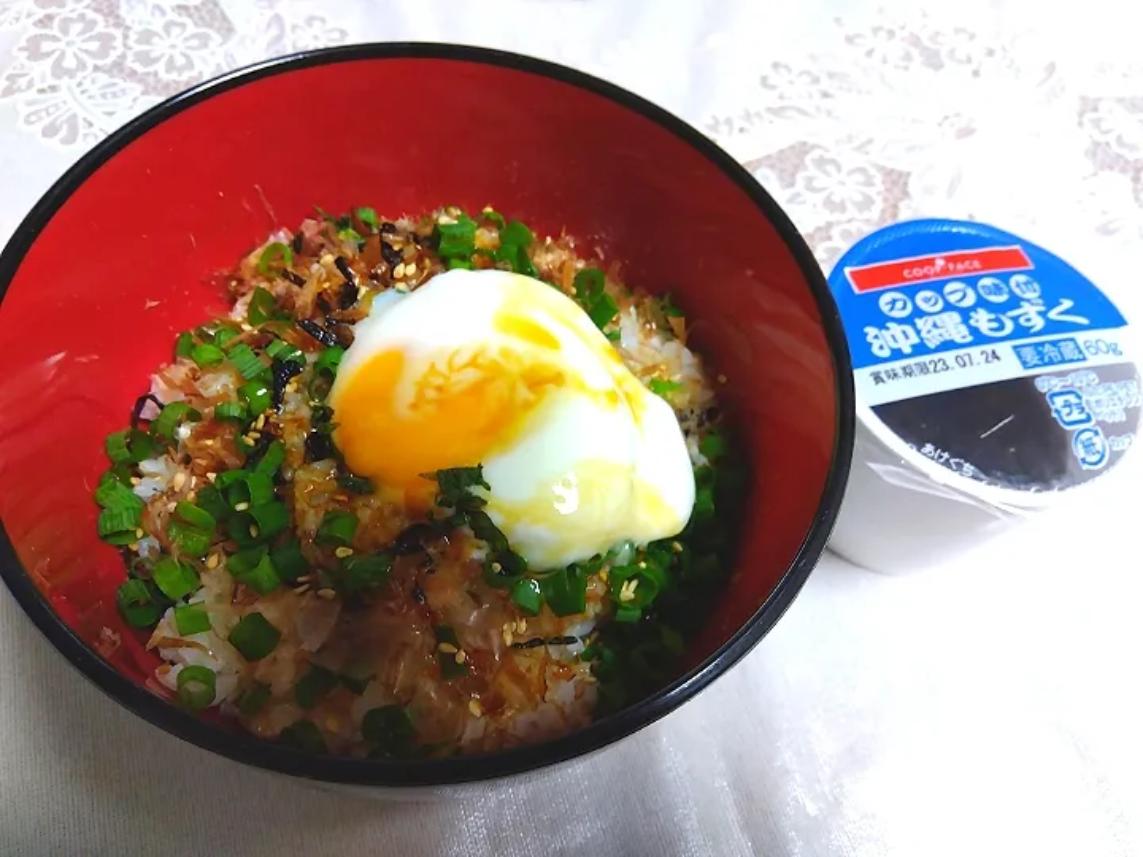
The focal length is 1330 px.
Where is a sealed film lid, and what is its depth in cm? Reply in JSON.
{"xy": [981, 368], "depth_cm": 26.5}
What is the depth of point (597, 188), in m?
0.28
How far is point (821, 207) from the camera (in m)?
0.32
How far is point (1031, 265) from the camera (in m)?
0.28
